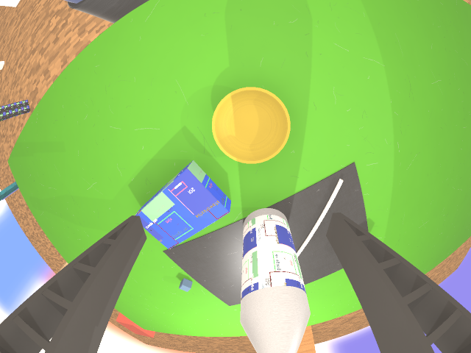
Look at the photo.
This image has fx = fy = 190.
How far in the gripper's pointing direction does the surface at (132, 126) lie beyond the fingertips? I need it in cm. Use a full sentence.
The axial distance from the jaws to the surface at (132, 126) is 15 centimeters.
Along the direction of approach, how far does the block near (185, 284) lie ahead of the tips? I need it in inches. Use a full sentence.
For the fingertips to be even with the block near (185, 284), the arm must advance 5 inches.
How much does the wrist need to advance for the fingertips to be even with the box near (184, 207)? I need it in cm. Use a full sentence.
The box near (184, 207) lies ahead of the gripper tips, along the gripper axis, by 12 centimeters.
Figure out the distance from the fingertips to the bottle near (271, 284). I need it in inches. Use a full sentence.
The separation between the fingertips and the bottle near (271, 284) measures 3 inches.
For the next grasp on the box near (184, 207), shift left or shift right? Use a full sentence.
For alignment with the box near (184, 207), the direction of travel is left.
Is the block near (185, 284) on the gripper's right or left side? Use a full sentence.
In this image, the block near (185, 284) sits on the gripper's left.
